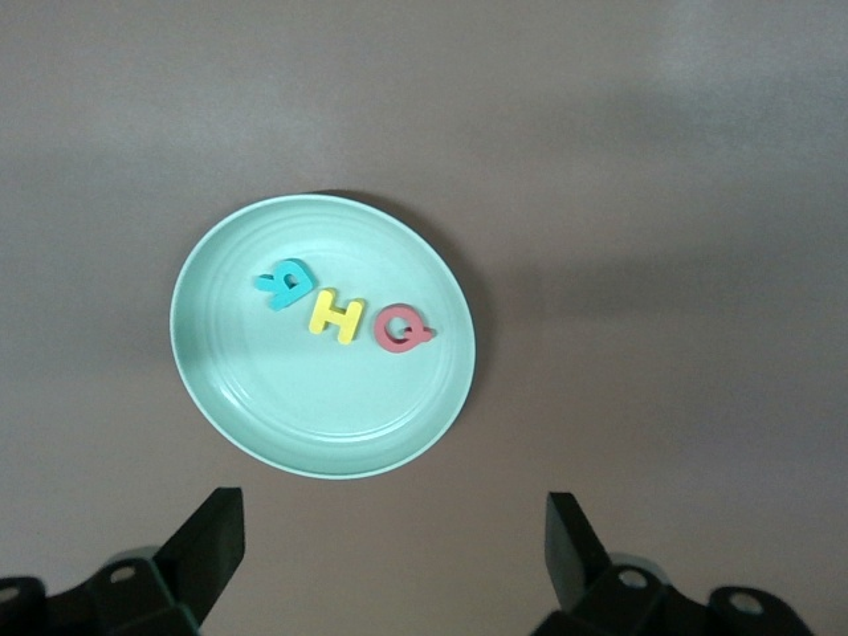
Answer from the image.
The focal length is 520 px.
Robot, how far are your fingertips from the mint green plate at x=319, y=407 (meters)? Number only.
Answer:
0.219
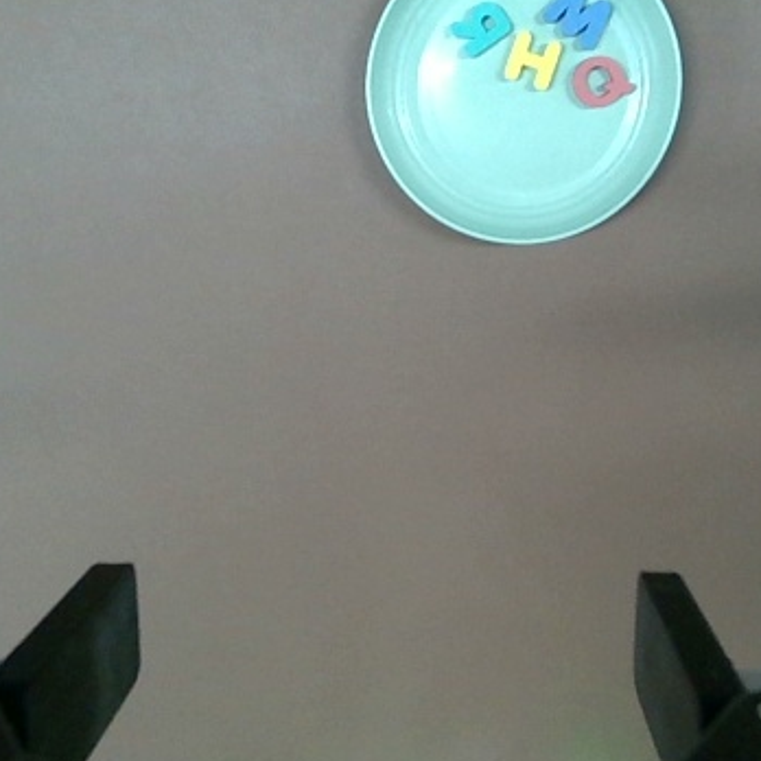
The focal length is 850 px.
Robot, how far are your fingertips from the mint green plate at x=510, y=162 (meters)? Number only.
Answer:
0.434
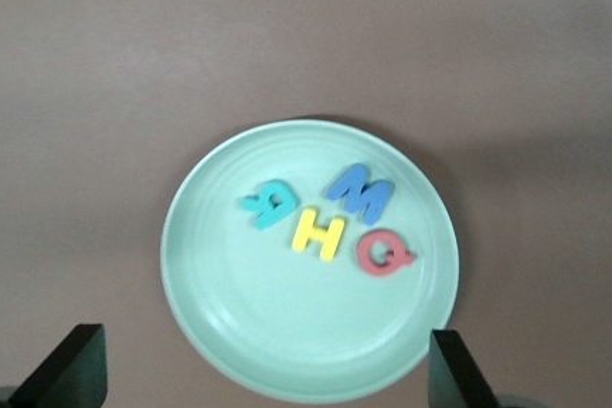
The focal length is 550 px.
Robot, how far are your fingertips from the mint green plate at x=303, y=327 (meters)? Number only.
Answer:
0.242
